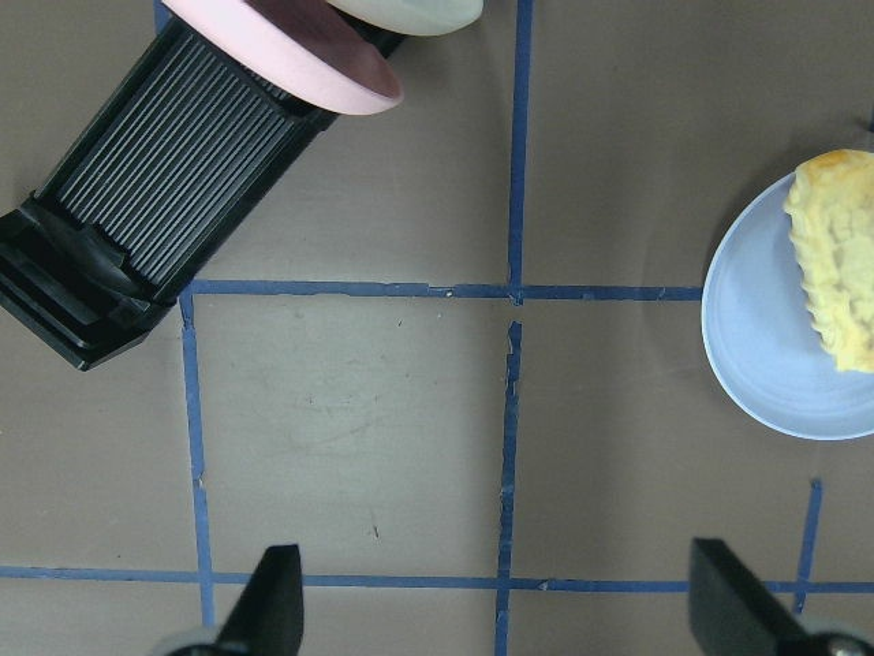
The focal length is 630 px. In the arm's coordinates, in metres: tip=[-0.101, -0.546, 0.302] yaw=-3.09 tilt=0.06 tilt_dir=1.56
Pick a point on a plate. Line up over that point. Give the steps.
Plate: at (769, 361)
Where the gripper would land: (461, 334)
Error right in the image ≈ 0.223 m
Error up in the image ≈ -0.025 m
Image right, in the arm's axes = (cos(yaw), sin(yaw)) = (cos(-3.09), sin(-3.09)) = (-0.999, -0.052)
Image up, in the arm's axes = (-sin(yaw), cos(yaw)) = (0.052, -0.999)
Move = error right × image right + error up × image up = 0.223 × (-0.999, -0.052) + (-0.025) × (0.052, -0.999) = (-0.224, 0.013) m
Target = tip + move = (-0.101, -0.546) + (-0.224, 0.013) = (-0.325, -0.533) m
Length of the move = √((-0.224)² + 0.013²) = 0.224 m
Lined up before the move (within 0.02 m)? 0.224 ≥ 0.02, so no
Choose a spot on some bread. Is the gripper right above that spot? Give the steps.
Bread: at (829, 201)
Where the gripper would land: (461, 334)
Error right in the image ≈ 0.227 m
Error up in the image ≈ 0.088 m
Image right, in the arm's axes = (cos(yaw), sin(yaw)) = (cos(-3.09), sin(-3.09)) = (-0.999, -0.052)
Image up, in the arm's axes = (-sin(yaw), cos(yaw)) = (0.052, -0.999)
Move = error right × image right + error up × image up = 0.227 × (-0.999, -0.052) + 0.088 × (0.052, -0.999) = (-0.222, -0.100) m
Target = tip + move = (-0.101, -0.546) + (-0.222, -0.100) = (-0.323, -0.646) m
Length of the move = √((-0.222)² + (-0.100)²) = 0.243 m
Lined up (within 0.02 m)? 0.243 ≥ 0.02, so no
